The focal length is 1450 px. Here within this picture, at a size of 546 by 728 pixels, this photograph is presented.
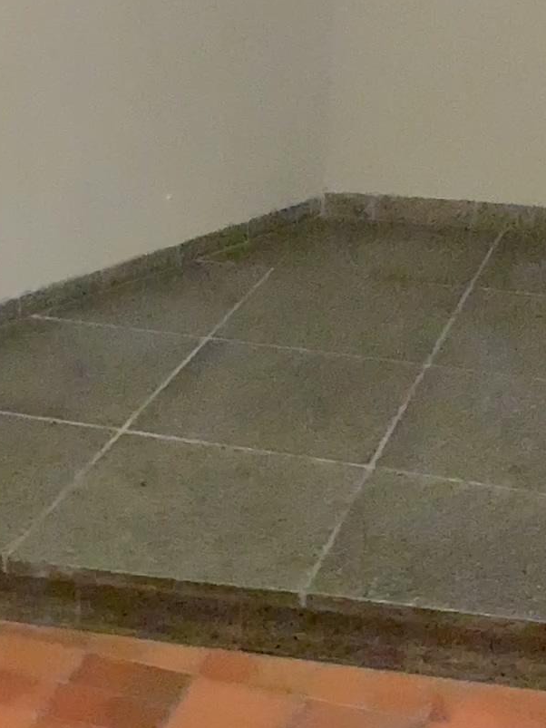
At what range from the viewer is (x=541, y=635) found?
8.17 ft

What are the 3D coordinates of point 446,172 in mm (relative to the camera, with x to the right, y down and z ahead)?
(522, -576, 4512)

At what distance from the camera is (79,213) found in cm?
381

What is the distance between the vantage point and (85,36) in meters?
3.68

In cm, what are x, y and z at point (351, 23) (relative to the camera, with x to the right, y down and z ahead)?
(23, -100, 440)

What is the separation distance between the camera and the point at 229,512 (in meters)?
2.78

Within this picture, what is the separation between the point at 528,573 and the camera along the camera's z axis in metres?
2.60

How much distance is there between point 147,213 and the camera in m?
4.03

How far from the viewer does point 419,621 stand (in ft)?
8.22

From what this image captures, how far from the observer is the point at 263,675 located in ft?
8.25

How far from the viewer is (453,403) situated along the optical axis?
10.8 ft

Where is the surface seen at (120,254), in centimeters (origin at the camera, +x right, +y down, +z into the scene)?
(-42, -30, 398)
